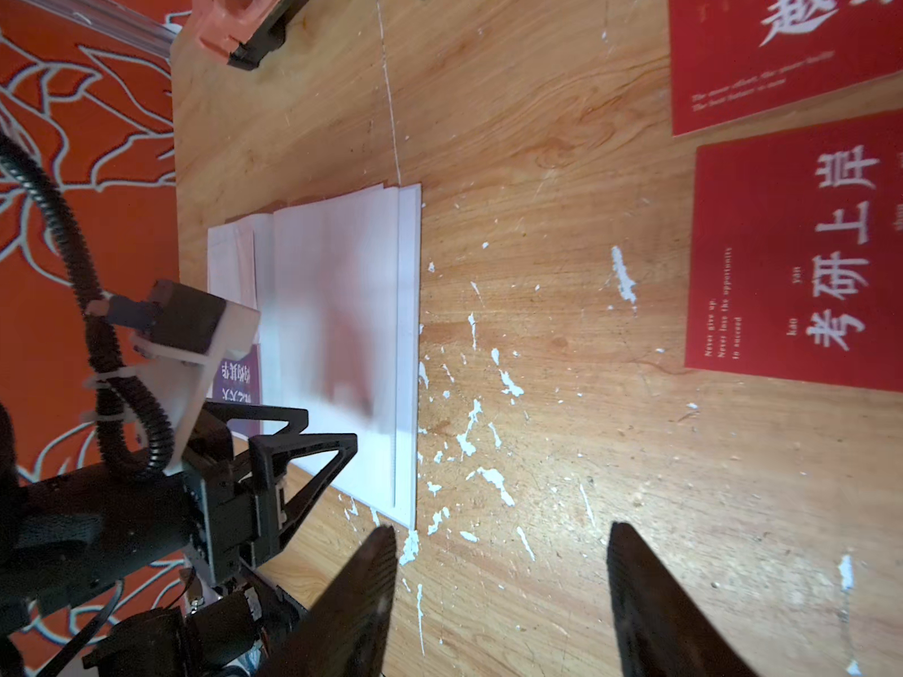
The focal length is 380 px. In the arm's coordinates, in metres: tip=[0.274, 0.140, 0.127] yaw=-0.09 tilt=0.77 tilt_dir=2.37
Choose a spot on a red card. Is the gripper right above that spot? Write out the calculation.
Red card: at (874, 231)
Spot straight below the gripper: (644, 441)
Offset right in the image ≈ 0.080 m
Offset up in the image ≈ 0.085 m
Image right, in the arm's axes = (cos(yaw), sin(yaw)) = (cos(-0.09), sin(-0.09)) = (0.996, -0.090)
Image up, in the arm's axes = (-sin(yaw), cos(yaw)) = (0.090, 0.996)
Move = offset right × image right + offset up × image up = 0.080 × (0.996, -0.090) + 0.085 × (0.090, 0.996) = (0.087, 0.077) m
Target = tip + move = (0.274, 0.140) + (0.087, 0.077) = (0.361, 0.217) m
Length of the move = √(0.087² + 0.077²) = 0.116 m
Lined up (within 0.02 m)? 0.116 ≥ 0.02, so no
